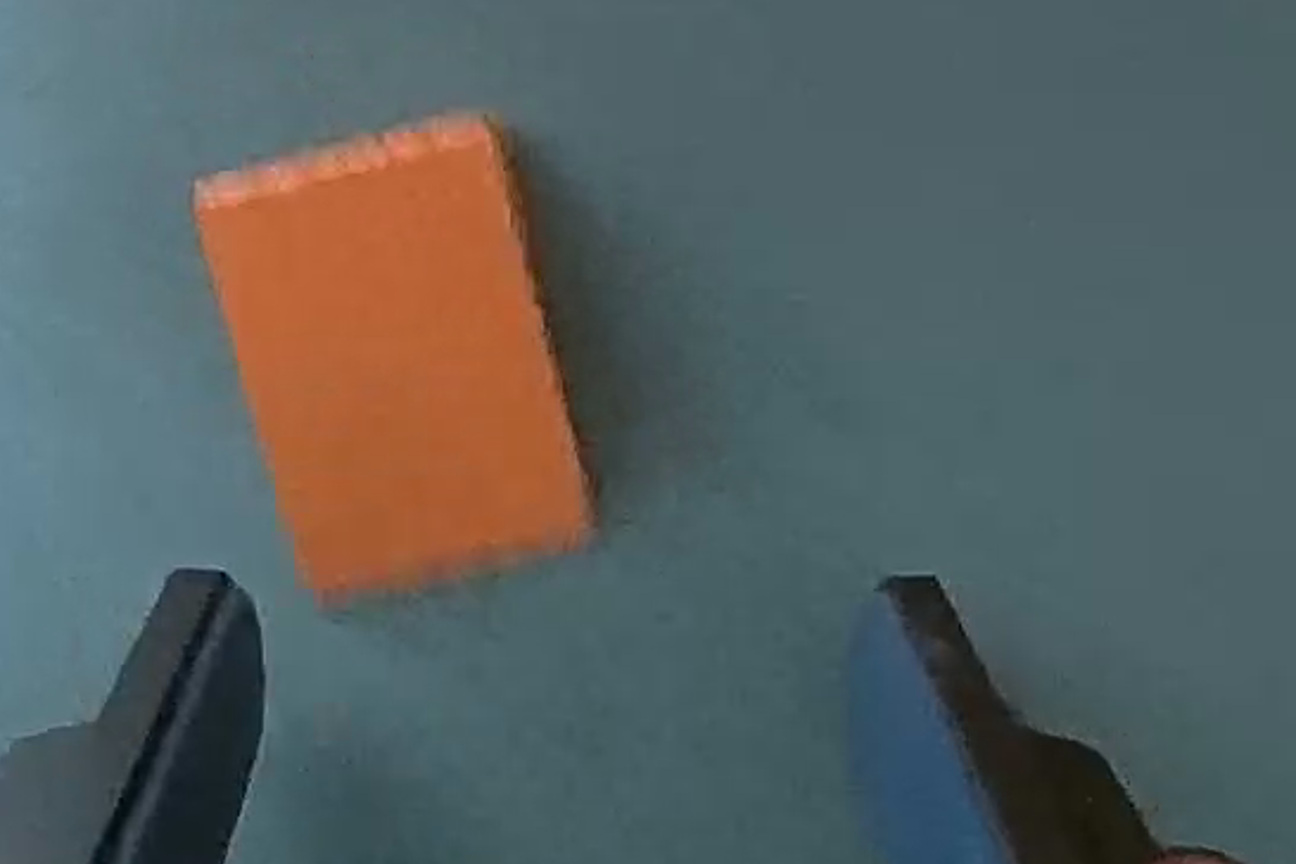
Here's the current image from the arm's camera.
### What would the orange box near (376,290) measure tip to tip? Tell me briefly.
4.2 cm end to end.

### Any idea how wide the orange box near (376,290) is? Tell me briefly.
3.0 cm, roughly.

